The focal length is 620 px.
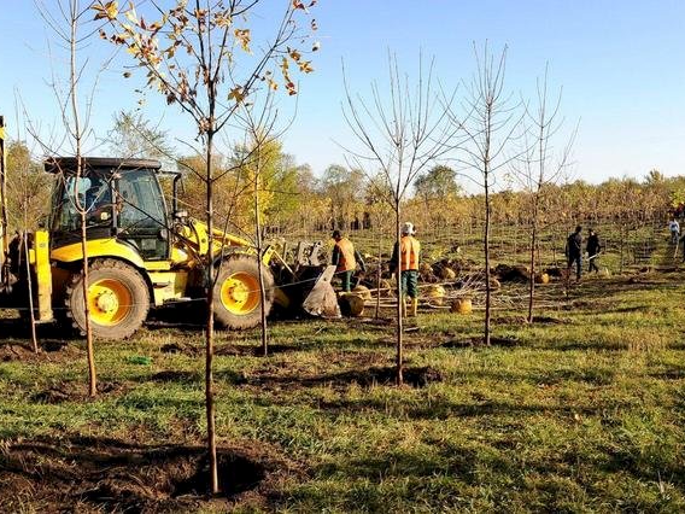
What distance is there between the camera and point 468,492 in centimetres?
401

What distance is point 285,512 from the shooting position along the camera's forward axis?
376cm

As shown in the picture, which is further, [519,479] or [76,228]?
[76,228]

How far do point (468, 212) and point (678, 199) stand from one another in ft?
47.4

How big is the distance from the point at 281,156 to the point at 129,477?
65.8 ft

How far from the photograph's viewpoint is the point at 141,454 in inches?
185

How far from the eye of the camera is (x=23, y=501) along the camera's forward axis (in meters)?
3.96

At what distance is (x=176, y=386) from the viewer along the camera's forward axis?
6.51 m

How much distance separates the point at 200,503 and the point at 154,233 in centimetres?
646

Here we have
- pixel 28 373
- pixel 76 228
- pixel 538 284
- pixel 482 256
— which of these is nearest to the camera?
pixel 28 373

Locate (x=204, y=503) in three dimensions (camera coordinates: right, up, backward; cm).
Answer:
(-87, -155, -390)

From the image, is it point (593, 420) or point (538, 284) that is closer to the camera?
point (593, 420)

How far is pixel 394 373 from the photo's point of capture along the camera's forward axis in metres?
6.81

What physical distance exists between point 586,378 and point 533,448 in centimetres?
234

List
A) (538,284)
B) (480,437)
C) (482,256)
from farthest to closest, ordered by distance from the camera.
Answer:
1. (482,256)
2. (538,284)
3. (480,437)

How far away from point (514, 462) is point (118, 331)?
6585mm

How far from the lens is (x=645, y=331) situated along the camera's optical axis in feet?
30.7

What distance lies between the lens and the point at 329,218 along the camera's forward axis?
4183 centimetres

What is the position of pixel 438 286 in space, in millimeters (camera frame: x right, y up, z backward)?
(2096, -646, -13457)

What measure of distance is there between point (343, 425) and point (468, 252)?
23781 millimetres

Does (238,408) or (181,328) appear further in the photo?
(181,328)

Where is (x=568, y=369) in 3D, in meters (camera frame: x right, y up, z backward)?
(2.60, -1.30, -7.07)

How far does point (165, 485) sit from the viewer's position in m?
4.29
